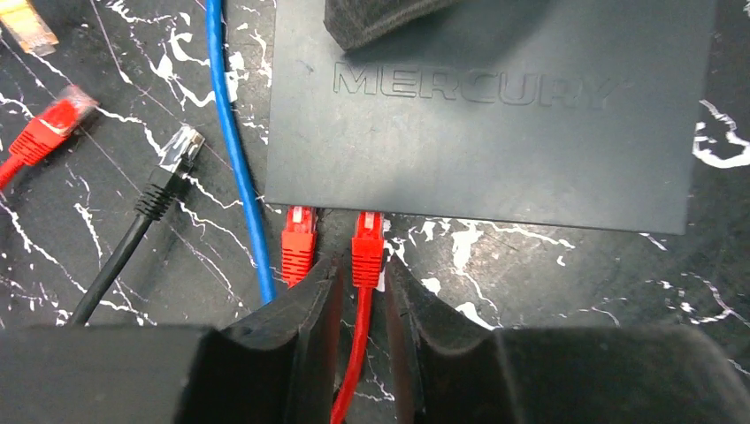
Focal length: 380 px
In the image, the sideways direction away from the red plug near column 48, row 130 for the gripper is right.
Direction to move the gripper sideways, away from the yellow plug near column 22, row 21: right.
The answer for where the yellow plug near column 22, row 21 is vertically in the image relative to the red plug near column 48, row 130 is up.
